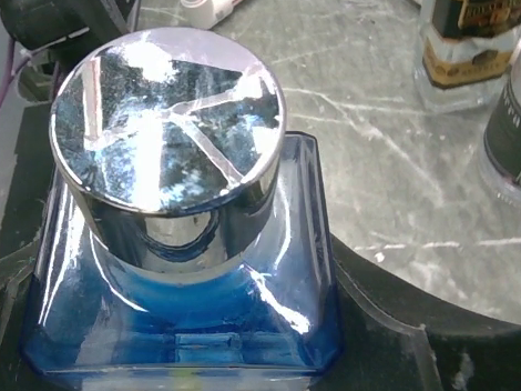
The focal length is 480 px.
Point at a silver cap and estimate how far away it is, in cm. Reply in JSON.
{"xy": [169, 117], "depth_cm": 7.4}
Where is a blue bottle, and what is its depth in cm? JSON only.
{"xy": [181, 326], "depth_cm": 8.5}
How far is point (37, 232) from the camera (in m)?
0.492
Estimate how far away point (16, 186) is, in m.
0.527
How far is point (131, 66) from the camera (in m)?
0.081
